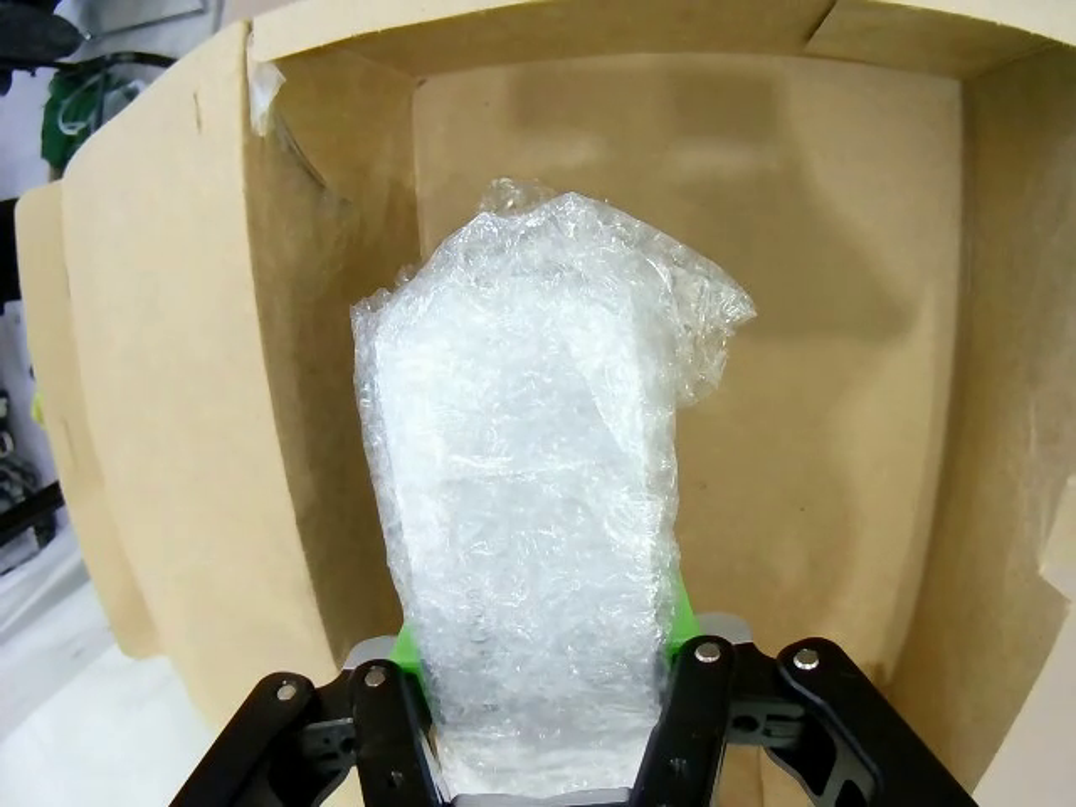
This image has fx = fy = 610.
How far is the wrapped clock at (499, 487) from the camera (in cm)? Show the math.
Physical span ≈ 5.5 cm
Opposite edges: (367, 455), (672, 529)
Span in the image = √((672 − 367)² + (529 − 455)²) = 314 px
Distance = focal length × physical span ÷ span in the image = 610 × 5.5 ÷ 314 = 10.7 cm
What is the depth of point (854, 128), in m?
0.15
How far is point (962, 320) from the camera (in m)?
0.16
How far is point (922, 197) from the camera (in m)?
0.16
